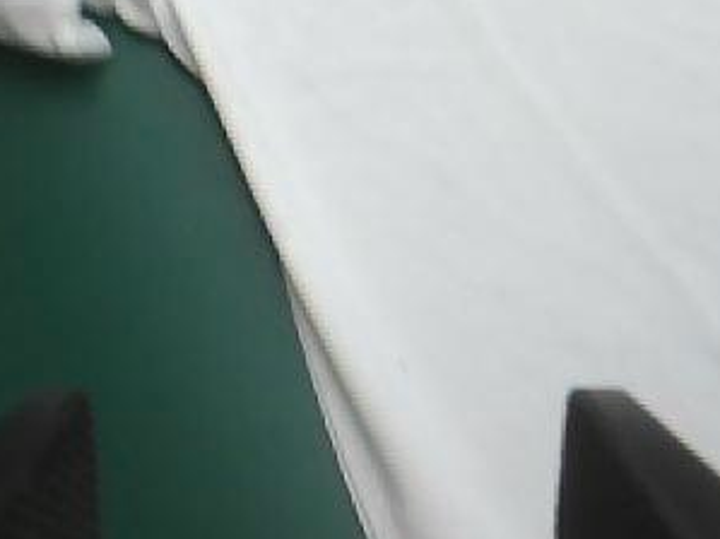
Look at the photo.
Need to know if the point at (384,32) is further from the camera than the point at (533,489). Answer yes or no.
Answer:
Yes.
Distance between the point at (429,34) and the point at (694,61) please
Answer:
Approx. 4.3in.
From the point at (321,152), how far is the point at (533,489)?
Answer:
Approx. 6.1in.
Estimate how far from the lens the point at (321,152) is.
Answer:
Approx. 18.9in.
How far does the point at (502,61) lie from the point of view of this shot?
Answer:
Approx. 19.3in.
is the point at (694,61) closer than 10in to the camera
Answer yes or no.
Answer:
No.
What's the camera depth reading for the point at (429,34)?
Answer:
Approx. 19.6in.
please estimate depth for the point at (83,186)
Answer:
Approx. 19.0in.
